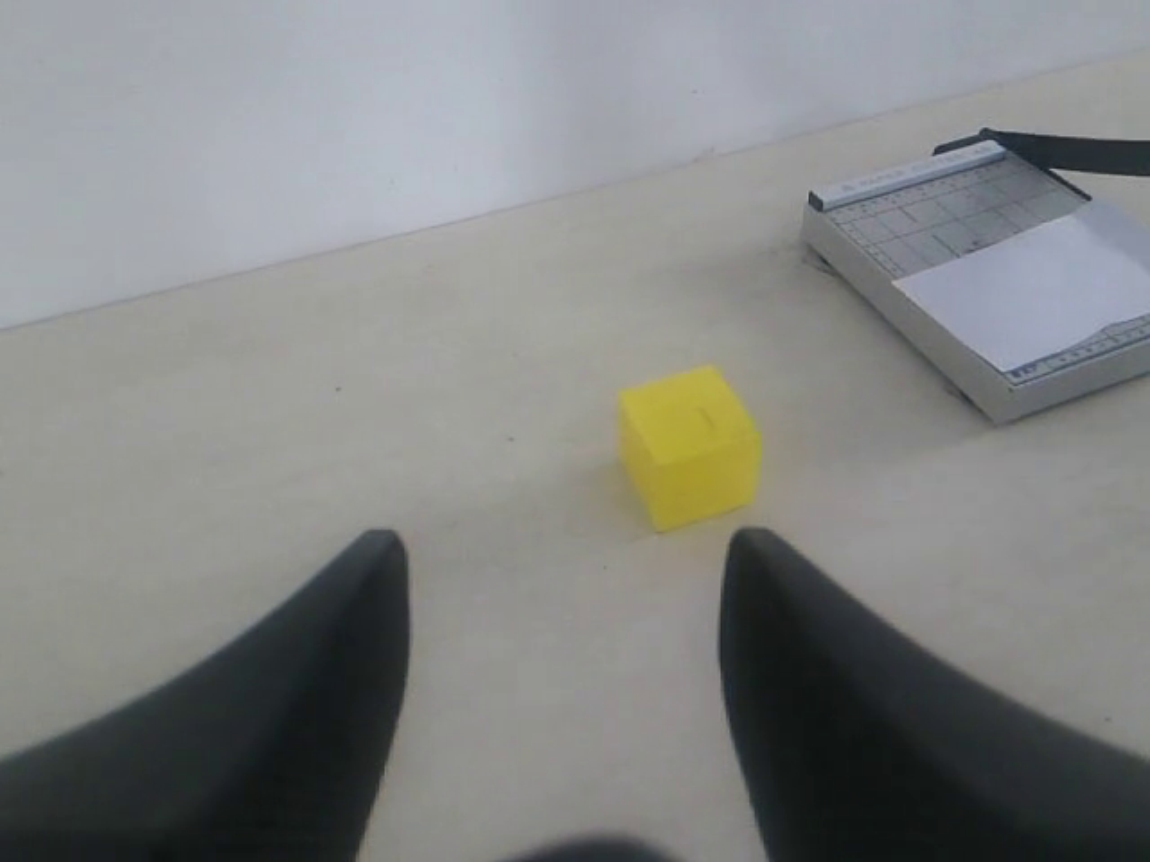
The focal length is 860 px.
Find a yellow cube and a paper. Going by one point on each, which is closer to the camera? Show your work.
Yellow cube: pixel (689, 435), depth ≈ 47.1 cm
Paper: pixel (1019, 300), depth ≈ 56.2 cm
Compare the depths: 47.1 < 56.2
Closer to the camera: yellow cube
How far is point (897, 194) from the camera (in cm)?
65.3
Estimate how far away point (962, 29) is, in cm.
77.7
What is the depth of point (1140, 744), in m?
0.402
